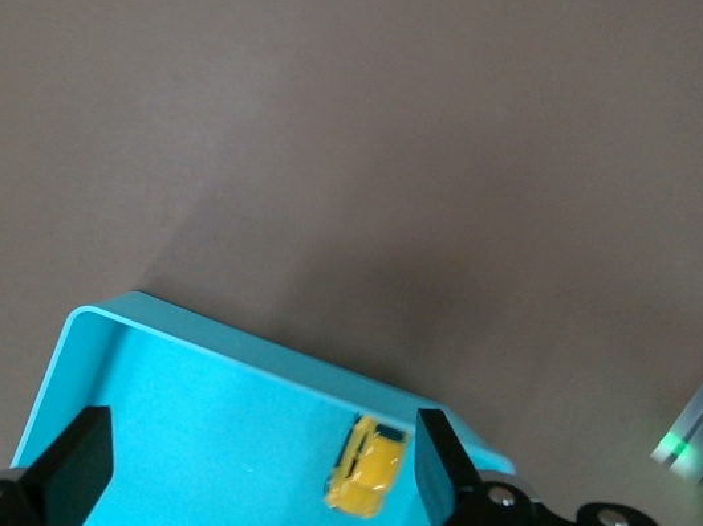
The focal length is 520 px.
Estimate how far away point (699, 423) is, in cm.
46.4
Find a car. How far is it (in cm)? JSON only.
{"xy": [364, 476], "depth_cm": 40.4}
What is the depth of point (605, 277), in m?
0.450
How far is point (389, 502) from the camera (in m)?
0.453
